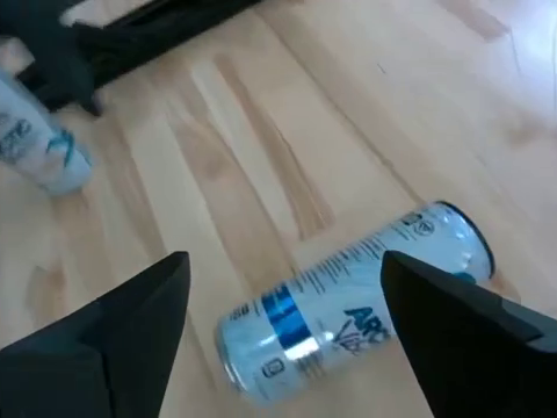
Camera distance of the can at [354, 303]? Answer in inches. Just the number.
7.8
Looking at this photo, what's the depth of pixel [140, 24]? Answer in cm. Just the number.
42.0
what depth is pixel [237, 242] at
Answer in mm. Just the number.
293
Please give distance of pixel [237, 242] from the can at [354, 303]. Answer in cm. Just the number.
12.2
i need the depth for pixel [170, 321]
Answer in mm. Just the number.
86
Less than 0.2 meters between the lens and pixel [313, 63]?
No
